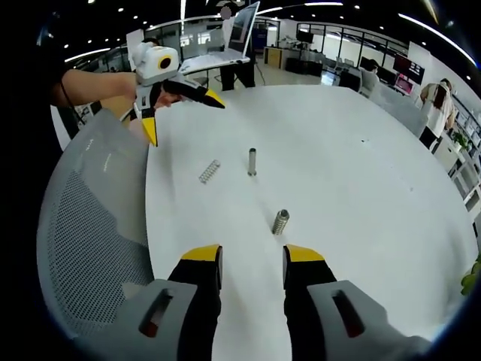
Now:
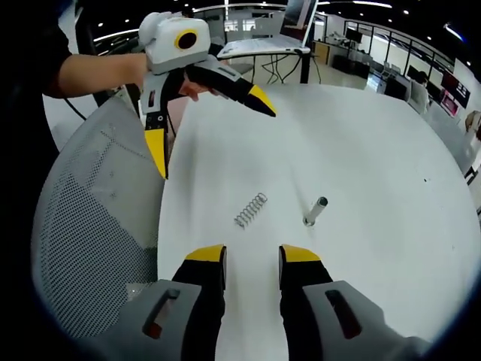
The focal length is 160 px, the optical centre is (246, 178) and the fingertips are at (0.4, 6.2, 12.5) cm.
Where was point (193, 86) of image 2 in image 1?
[167, 96]
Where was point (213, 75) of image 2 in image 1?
[181, 86]
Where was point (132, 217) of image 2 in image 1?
[122, 218]
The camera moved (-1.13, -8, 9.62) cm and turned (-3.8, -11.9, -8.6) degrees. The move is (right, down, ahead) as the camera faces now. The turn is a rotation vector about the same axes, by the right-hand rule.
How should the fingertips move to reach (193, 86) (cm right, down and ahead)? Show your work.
Match in image 1: (167, 96)
Lens distortion: too large to triangulate
Depth ≈ 18.4 cm
Right of the camera ≈ -7.3 cm
Down from the camera ≈ -12.6 cm
From the fingertips = (right, down, depth) − fingertips = (-7.3, -12.6, 18.4) − (0.4, 6.2, 12.5) = (-7.7, -18.8, 5.9) cm
Between the fingers? no
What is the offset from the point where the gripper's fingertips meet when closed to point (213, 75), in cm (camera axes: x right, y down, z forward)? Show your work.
Match in image 1: (181, 86)
Lens distortion: too large to triangulate
Depth ≈ 15.5 cm
Right of the camera ≈ -3.9 cm
Down from the camera ≈ -11.9 cm
From the fingertips = (right, down, depth) − fingertips = (-3.9, -11.9, 15.5) − (0.4, 6.2, 12.5) = (-4.3, -18.1, 3.0) cm
Between the fingers? no
